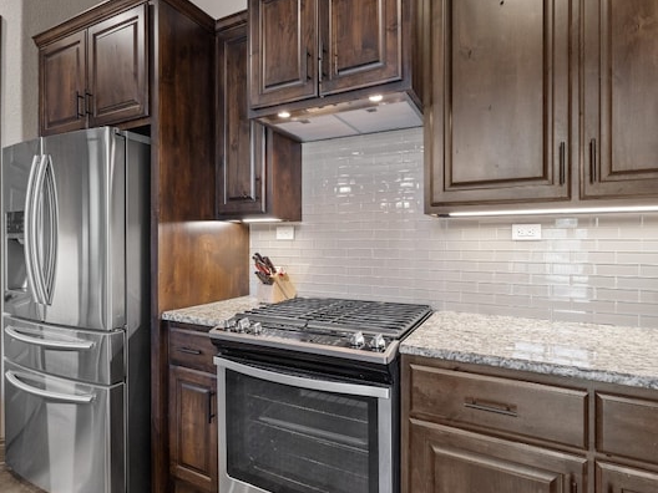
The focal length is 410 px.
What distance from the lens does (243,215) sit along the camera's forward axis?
2.27 meters

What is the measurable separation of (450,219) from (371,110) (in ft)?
2.16

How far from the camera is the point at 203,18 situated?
2.24m

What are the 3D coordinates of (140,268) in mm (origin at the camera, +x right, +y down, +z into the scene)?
(-920, 106, 2050)

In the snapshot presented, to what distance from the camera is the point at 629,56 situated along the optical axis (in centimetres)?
139

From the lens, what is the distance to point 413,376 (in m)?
1.47

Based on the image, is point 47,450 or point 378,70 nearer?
point 378,70

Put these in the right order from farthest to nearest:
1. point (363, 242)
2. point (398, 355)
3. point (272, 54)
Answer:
point (363, 242), point (272, 54), point (398, 355)

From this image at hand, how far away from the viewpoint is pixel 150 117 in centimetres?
205

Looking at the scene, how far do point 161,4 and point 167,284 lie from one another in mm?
1363

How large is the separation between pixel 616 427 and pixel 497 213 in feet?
3.00

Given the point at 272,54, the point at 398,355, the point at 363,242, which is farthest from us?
the point at 363,242

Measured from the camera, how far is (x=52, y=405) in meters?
2.06

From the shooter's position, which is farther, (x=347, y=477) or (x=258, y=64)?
(x=258, y=64)

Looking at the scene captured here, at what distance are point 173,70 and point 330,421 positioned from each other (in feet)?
5.93

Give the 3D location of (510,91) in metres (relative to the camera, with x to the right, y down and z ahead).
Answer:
(0.70, -0.60, 1.57)

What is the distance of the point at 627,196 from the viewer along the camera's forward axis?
55.6 inches

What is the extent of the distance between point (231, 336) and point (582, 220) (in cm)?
158

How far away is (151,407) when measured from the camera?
6.82ft

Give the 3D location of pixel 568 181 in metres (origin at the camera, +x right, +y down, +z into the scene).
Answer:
(0.88, -0.24, 1.50)

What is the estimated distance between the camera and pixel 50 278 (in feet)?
6.74

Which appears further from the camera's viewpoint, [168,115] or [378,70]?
[168,115]

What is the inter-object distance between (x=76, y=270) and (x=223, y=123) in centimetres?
104
